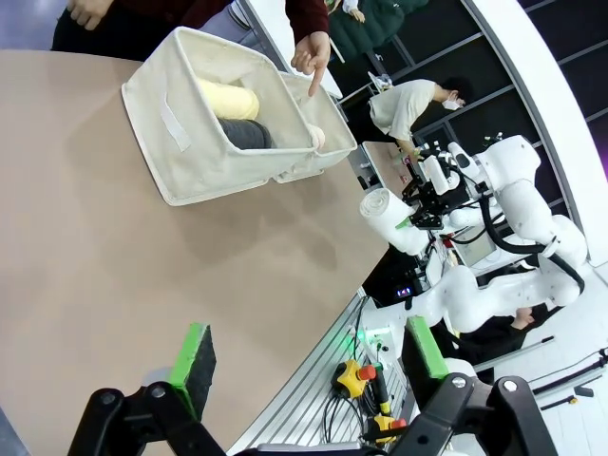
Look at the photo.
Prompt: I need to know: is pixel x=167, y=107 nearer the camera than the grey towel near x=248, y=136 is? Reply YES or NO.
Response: YES

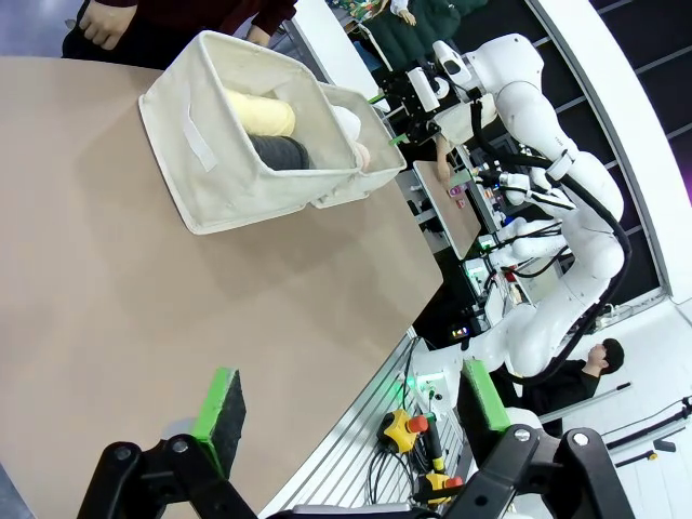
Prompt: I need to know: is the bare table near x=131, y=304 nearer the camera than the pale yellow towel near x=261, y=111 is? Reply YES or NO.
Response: YES

